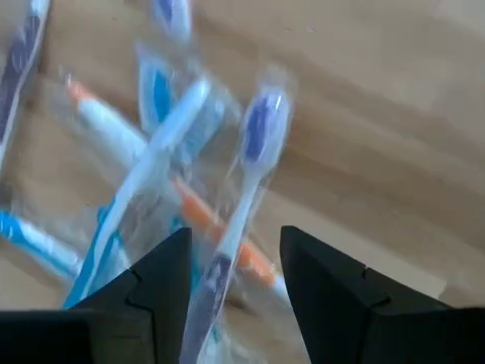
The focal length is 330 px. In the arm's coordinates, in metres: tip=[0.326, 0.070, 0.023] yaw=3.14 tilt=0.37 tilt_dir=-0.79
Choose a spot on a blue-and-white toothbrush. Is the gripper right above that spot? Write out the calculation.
Blue-and-white toothbrush: pixel (174, 129)
Spot straight below the gripper: (253, 220)
Offset right in the picture ≈ -0.026 m
Offset up in the picture ≈ 0.036 m
Picture right, in the arm's axes = (cos(yaw), sin(yaw)) = (cos(3.14), sin(3.14)) = (-1.000, 0.002)
Picture up, in the arm's axes = (-sin(yaw), cos(yaw)) = (-0.002, -1.000)
Move = offset right · picture right + offset up · picture up = -0.026 · (-1.000, 0.002) + 0.036 · (-0.002, -1.000) = (0.026, -0.036) m
Target = tip + move = (0.326, 0.070) + (0.026, -0.036) = (0.352, 0.034) m
Distance to move = √(0.026² + (-0.036)²) = 0.044 m
Lined up (within 0.02 m)? 0.044 ≥ 0.02, so no
